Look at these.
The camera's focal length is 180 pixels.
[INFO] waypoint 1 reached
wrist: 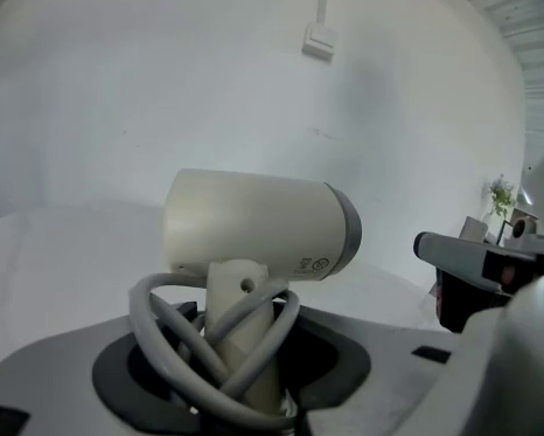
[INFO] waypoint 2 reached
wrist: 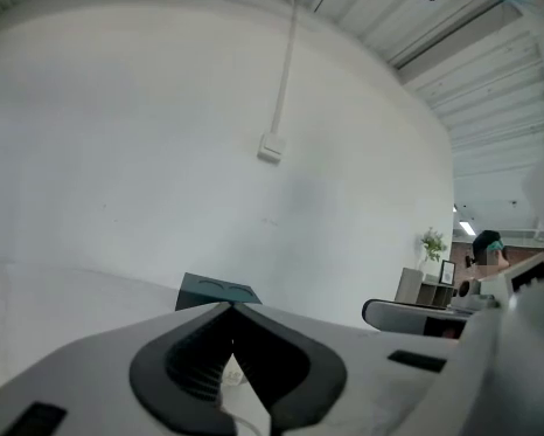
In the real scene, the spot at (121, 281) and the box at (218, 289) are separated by 13 inches, point to point.
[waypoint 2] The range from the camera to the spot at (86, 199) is 15 inches.
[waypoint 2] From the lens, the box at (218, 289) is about 19 inches away.
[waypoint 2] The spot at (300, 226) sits 27 inches from the camera.
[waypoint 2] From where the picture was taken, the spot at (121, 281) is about 16 inches away.
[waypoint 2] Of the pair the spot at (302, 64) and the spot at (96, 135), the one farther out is the spot at (302, 64).
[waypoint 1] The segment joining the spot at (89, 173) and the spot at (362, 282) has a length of 35 inches.
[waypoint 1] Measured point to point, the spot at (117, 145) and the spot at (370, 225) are 34 inches apart.
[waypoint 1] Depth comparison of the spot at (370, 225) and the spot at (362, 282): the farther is the spot at (370, 225).
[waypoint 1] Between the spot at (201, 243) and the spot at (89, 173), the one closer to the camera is the spot at (201, 243).
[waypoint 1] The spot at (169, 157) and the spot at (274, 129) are 12 inches apart.
